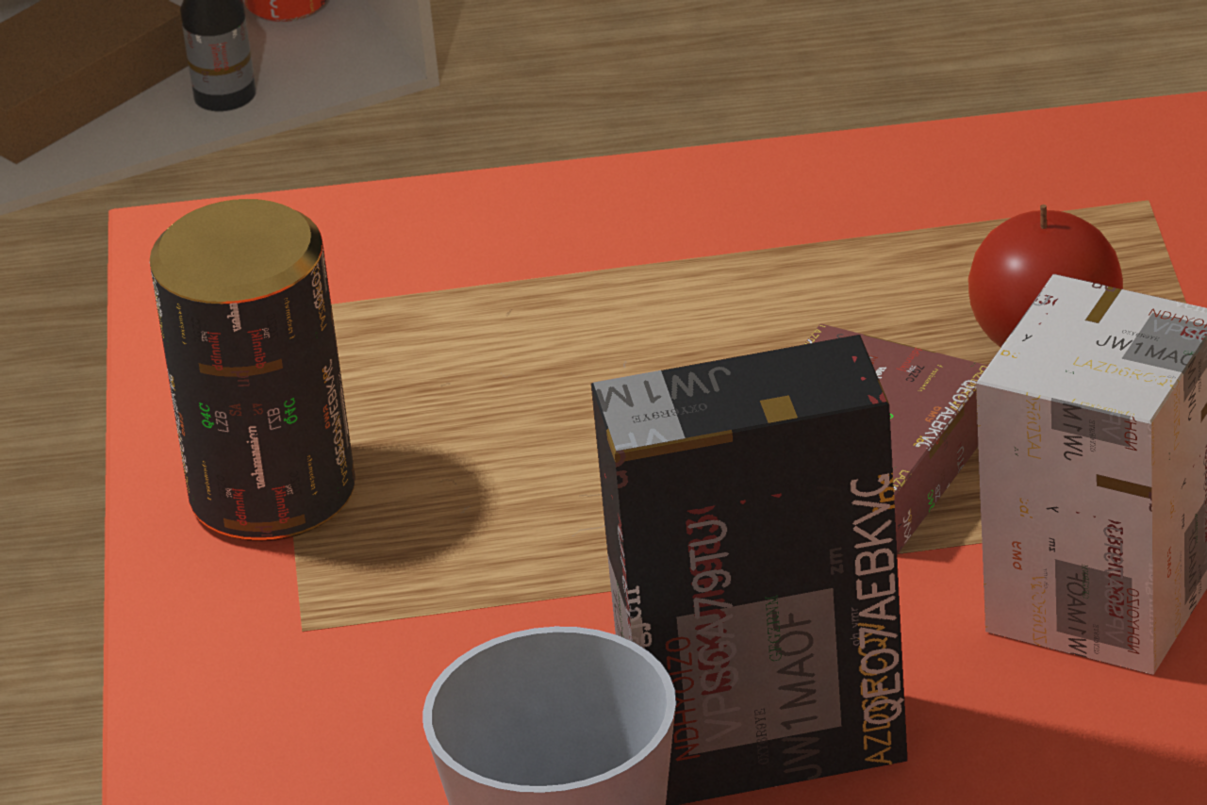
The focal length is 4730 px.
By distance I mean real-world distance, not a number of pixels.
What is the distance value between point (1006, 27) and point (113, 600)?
1.842 meters

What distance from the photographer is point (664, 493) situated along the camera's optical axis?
5.302ft

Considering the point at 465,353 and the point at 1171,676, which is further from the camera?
the point at 465,353

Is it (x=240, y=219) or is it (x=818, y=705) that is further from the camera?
(x=240, y=219)

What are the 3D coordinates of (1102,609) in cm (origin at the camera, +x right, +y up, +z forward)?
(18.2, -7.6, 172.9)

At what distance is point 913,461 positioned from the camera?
5.913 ft

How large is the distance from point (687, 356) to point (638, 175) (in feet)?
0.442

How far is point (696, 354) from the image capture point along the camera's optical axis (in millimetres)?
1918

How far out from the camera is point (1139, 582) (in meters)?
1.713

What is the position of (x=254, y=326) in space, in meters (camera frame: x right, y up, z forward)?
(-0.131, 0.028, 1.776)

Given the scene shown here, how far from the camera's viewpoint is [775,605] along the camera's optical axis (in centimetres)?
165.5

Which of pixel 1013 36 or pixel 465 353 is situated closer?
pixel 465 353

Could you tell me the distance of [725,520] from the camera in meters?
1.628

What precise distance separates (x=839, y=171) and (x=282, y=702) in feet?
1.300

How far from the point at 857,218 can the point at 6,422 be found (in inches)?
54.05

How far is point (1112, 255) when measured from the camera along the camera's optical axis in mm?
1877

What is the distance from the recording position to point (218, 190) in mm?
3465

